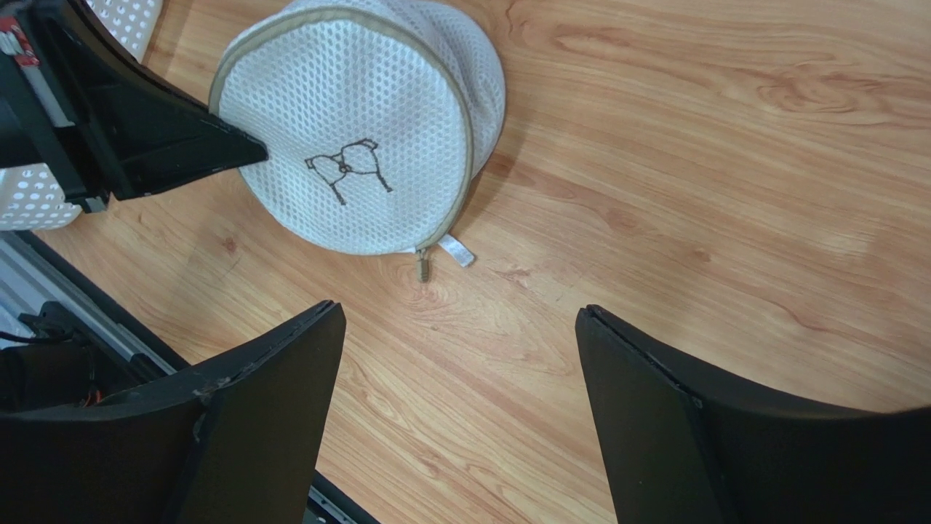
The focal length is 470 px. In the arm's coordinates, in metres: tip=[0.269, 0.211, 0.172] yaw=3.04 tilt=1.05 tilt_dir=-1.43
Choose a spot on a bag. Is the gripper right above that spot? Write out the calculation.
Bag: pixel (349, 142)
Where the gripper would land: (557, 315)
Offset right in the picture ≈ -0.107 m
Offset up in the picture ≈ 0.104 m
Picture right, in the arm's axes = (cos(yaw), sin(yaw)) = (cos(3.04), sin(3.04)) = (-0.995, 0.101)
Picture up, in the arm's axes = (-sin(yaw), cos(yaw)) = (-0.101, -0.995)
Move = offset right × picture right + offset up × picture up = -0.107 × (-0.995, 0.101) + 0.104 × (-0.101, -0.995) = (0.096, -0.114) m
Goal = tip + move = (0.269, 0.211) + (0.096, -0.114) = (0.365, 0.097) m
Distance to move = √(0.096² + (-0.114)²) = 0.149 m
Lined up (within 0.02 m)? 0.149 ≥ 0.02, so no
